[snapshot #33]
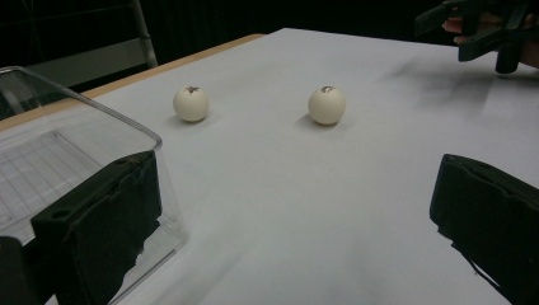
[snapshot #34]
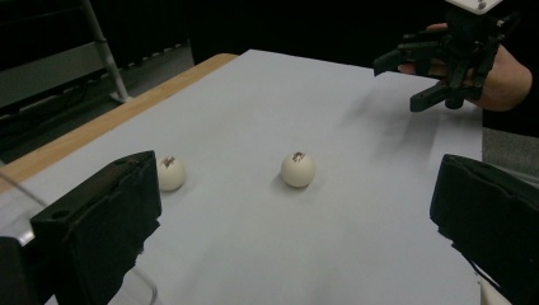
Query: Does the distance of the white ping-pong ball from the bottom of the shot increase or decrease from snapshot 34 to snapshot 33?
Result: Increase
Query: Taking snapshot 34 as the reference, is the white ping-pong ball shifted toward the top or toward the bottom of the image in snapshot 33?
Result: Toward the top
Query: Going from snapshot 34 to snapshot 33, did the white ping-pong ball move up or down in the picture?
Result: Up
